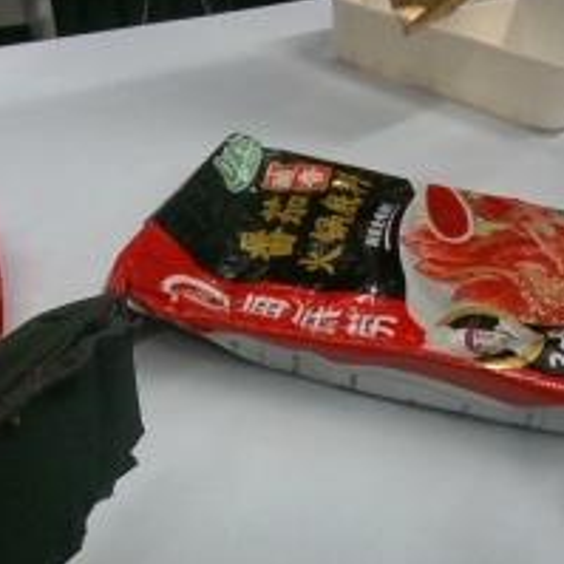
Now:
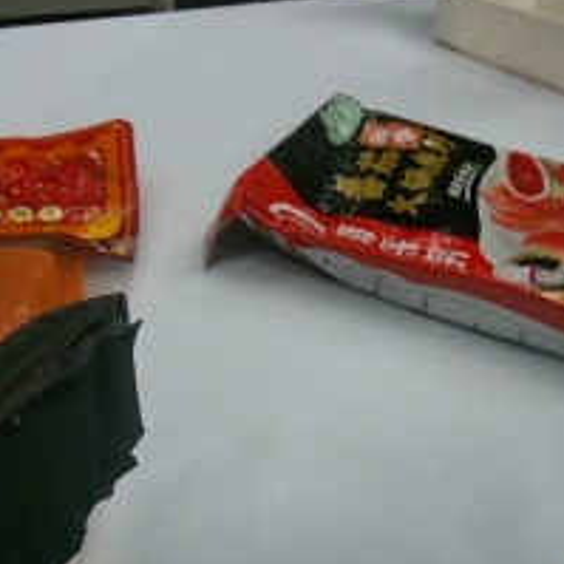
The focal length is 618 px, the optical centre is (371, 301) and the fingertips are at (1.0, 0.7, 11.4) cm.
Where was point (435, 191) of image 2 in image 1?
[350, 242]
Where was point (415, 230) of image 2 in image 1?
[333, 293]
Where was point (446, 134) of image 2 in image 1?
[357, 171]
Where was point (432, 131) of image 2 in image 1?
[341, 169]
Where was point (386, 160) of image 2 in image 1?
[294, 206]
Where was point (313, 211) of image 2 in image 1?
[214, 279]
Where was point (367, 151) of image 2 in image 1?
[271, 198]
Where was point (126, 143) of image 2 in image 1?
out of view
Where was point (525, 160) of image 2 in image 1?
[445, 194]
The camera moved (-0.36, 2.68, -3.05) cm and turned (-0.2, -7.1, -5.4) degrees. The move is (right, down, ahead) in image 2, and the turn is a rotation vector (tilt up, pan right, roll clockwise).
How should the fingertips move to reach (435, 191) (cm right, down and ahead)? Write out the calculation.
In image 1: (350, 242)
Lens distortion: small
Corrected for the turn = (350, 242) rotated by (0.2, 7.1, 5.4) degrees = (432, 241)
Shift in y = 241 - 191 = 50 px
Pixels from centre = 241 - 301 = -60 px
Depth = (focal length · move down - pixels from centre · move ahead) / shift = (618 · 2.68 - (-60) · (-3.05)) / 50 = (1656.24 - 183) / 50 = 1473.24 / 50 = 29.5 cm
Right of the camera = (x - centre x) · depth / focal length = (435 - 371) · 29.5 / 618 = 3.1 cm
Down from the camera = (y - centre y) · depth / focal length = (191 - 301) · 29.5 / 618 = -5.3 cm
From the fingertips = (right, down, depth) - fingertips = (3.1, -5.3, 29.5) - (1.0, 0.7, 11.4) = (2.1, -6.0, 18.1) cm
Between the fingers? no
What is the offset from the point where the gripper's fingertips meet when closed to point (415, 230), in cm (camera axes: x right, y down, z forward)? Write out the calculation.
In image 1: (333, 293)
Lens distortion: small
Corrected for the turn = (333, 293) rotated by (0.2, 7.1, 5.4) degrees = (411, 291)
Shift in y = 291 - 230 = 61 px
Pixels from centre = 291 - 301 = -10 px
Depth = (focal length · move down - pixels from centre · move ahead) / shift = (618 · 2.68 - (-10) · (-3.05)) / 61 = (1656.24 - 30.5) / 61 = 1625.74 / 61 = 26.7 cm
Right of the camera = (x - centre x) · depth / focal length = (415 - 371) · 26.7 / 618 = 1.9 cm
Down from the camera = (y - centre y) · depth / focal length = (230 - 301) · 26.7 / 618 = -3.1 cm
From the fingertips = (right, down, depth) - fingertips = (1.9, -3.1, 26.7) - (1.0, 0.7, 11.4) = (0.9, -3.8, 15.3) cm
Between the fingers? no
